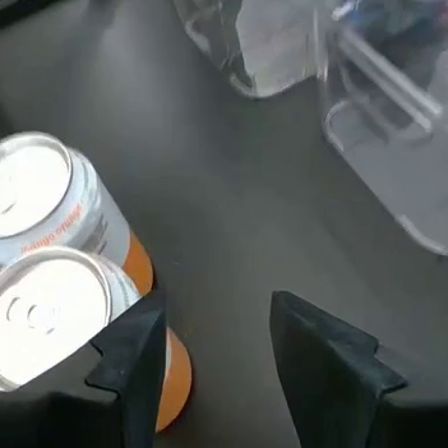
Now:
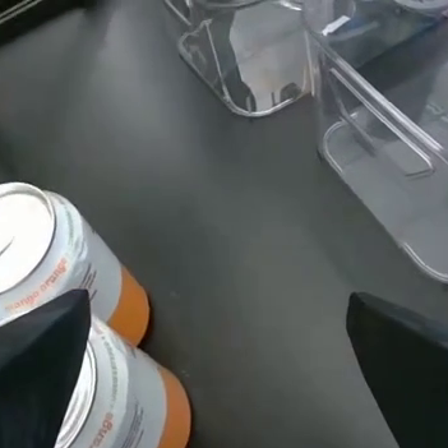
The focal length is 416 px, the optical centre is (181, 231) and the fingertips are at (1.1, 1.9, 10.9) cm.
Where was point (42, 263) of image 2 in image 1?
[58, 208]
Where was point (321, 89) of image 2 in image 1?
[324, 68]
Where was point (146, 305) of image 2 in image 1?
[150, 267]
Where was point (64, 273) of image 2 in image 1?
[78, 220]
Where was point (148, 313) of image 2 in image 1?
[152, 274]
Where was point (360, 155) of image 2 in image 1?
[364, 136]
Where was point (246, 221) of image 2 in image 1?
[249, 195]
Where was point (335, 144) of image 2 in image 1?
[337, 124]
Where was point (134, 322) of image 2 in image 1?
[142, 276]
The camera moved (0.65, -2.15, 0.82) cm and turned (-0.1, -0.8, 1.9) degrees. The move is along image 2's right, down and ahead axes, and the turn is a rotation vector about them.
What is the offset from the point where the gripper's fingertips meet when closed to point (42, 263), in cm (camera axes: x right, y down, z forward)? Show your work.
In image 1: (58, 208)
Lens distortion: small
Without the rotation = (58, 208) rotated by (0.1, 0.8, -1.9) degrees = (64, 211)
Parallax in y = 211 - 263 = -52 px
Pixels from centre = 211 - 231 = -20 px
Depth = (focal length * move down - pixels from centre * move ahead) / parallax = (416 * (-2.15) - (-20) * 0.82) / (-52) = (-894.4 - (-16.4)) / (-52) = -878 / (-52) = 16.9 cm
Right of the camera = (x - centre x) * depth / focal length = (42 - 181) * 16.9 / 416 = -5.6 cm
Down from the camera = (y - centre y) * depth / focal length = (263 - 231) * 16.9 / 416 = 1.3 cm
From the fingertips = (right, down, depth) - fingertips = (-5.6, 1.3, 16.9) - (1.1, 1.9, 10.9) = (-6.7, -0.6, 6.0) cm
Would closing now pinch that exact spot? no
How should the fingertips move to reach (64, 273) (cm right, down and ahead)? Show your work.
In image 1: (78, 220)
Lens distortion: small
Without the rotation = (78, 220) rotated by (0.1, 0.8, -1.9) degrees = (84, 223)
Parallax in y = 223 - 273 = -50 px
Pixels from centre = 223 - 231 = -8 px
Depth = (focal length * move down - pixels from centre * move ahead) / parallax = (416 * (-2.15) - (-8) * 0.82) / (-50) = (-894.4 - (-6.56)) / (-50) = -887.84 / (-50) = 17.8 cm
Right of the camera = (x - centre x) * depth / focal length = (64 - 181) * 17.8 / 416 = -5.0 cm
Down from the camera = (y - centre y) * depth / focal length = (273 - 231) * 17.8 / 416 = 1.8 cm
From the fingertips = (right, down, depth) - fingertips = (-5.0, 1.8, 17.8) - (1.1, 1.9, 10.9) = (-6.1, -0.1, 6.9) cm
Would closing now pinch that exact spot? no
